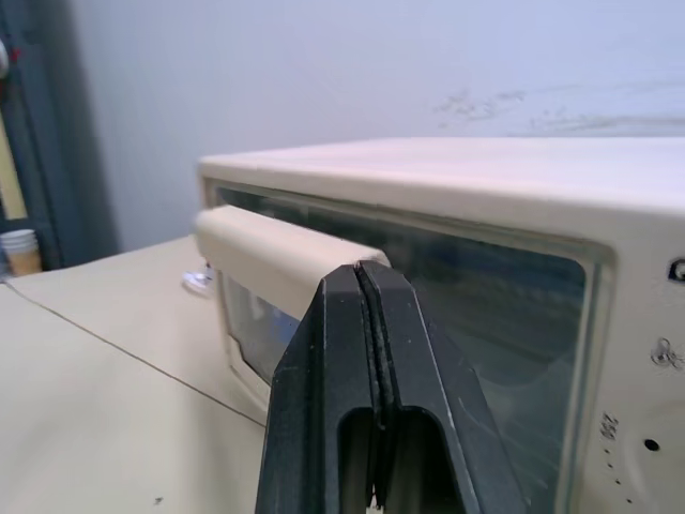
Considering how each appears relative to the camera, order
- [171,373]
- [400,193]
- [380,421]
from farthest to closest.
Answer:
[171,373], [400,193], [380,421]

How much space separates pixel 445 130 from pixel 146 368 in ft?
1.547

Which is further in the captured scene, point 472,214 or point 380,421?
point 472,214

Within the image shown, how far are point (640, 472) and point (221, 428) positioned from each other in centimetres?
28.0

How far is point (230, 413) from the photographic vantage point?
341 mm

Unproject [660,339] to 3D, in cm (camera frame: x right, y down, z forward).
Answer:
(8.9, 2.3, 11.4)

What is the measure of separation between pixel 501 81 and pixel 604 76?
11.0cm

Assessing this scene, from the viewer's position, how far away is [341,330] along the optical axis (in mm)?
69

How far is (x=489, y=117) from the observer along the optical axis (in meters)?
0.544

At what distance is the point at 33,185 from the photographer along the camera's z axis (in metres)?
0.980

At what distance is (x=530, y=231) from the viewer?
133 millimetres

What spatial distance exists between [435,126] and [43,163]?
918mm

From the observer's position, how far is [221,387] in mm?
371

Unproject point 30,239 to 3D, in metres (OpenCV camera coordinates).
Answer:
(-0.684, -0.037, 0.934)

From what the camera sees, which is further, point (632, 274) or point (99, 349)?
point (99, 349)

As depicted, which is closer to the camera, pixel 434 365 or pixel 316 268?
pixel 434 365

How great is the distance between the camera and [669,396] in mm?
116

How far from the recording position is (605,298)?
123 millimetres

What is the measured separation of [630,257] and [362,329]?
0.297 ft

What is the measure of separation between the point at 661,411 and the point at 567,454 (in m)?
0.037

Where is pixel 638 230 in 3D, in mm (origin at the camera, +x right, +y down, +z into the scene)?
(81, -7, 113)

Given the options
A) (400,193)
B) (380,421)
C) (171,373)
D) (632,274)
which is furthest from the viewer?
(171,373)

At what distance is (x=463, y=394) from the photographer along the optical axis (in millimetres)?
61
